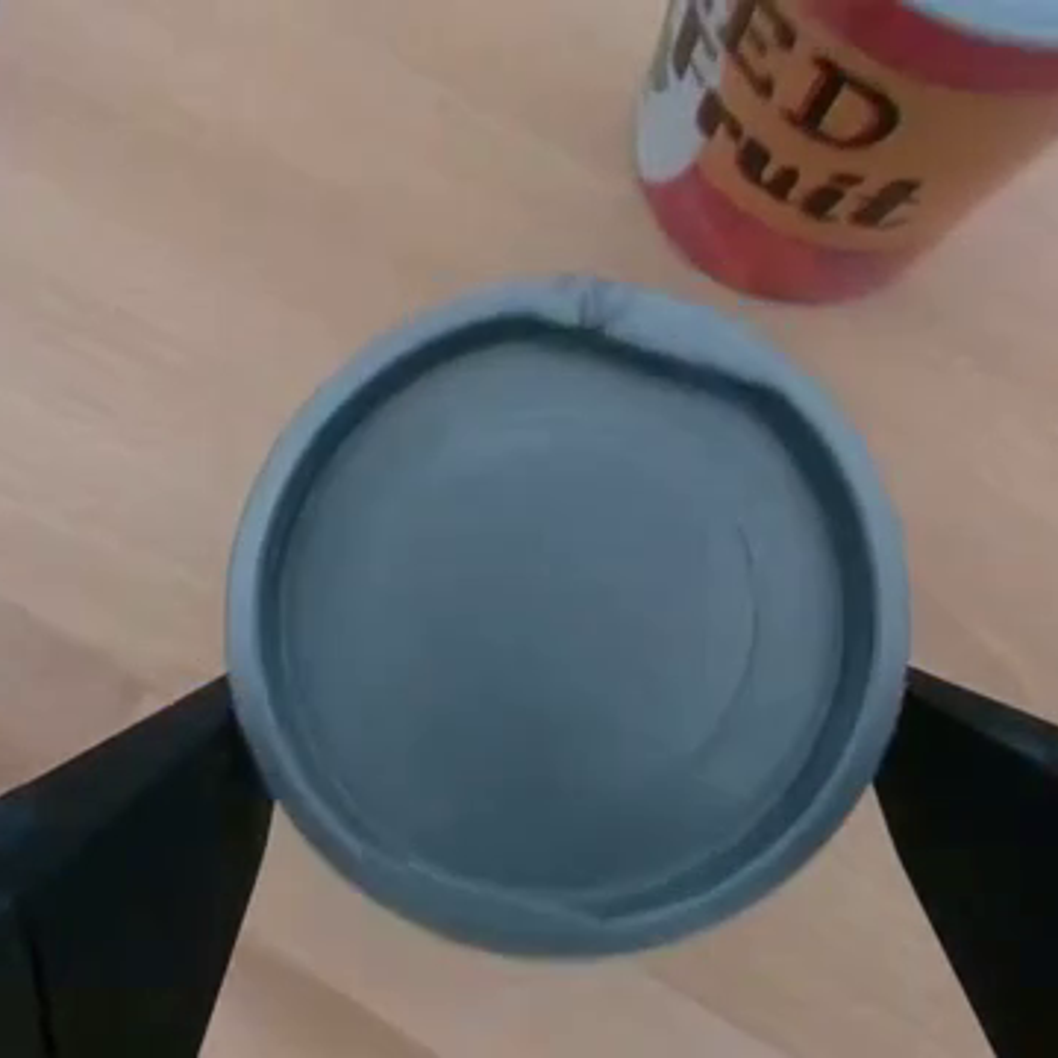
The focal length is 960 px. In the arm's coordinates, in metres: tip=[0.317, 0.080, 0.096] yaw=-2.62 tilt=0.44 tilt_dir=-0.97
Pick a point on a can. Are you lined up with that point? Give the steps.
Can: at (565, 612)
Where the gripper would land: (587, 697)
Gap right in the picture ≈ -0.003 m
Gap up in the picture ≈ 0.010 m
Picture right, in the arm's axes = (cos(yaw), sin(yaw)) = (cos(-2.62), sin(-2.62)) = (-0.867, -0.498)
Picture up, in the arm's axes = (-sin(yaw), cos(yaw)) = (0.498, -0.867)
Move = gap right × picture right + gap up × picture up = -0.003 × (-0.867, -0.498) + 0.010 × (0.498, -0.867) = (0.008, -0.007) m
Goal = tip + move = (0.317, 0.080) + (0.008, -0.007) = (0.325, 0.073) m
Length of the move = √(0.008² + (-0.007)²) = 0.011 m
Lined up (within 0.02 m)? 0.011 < 0.02, so yes
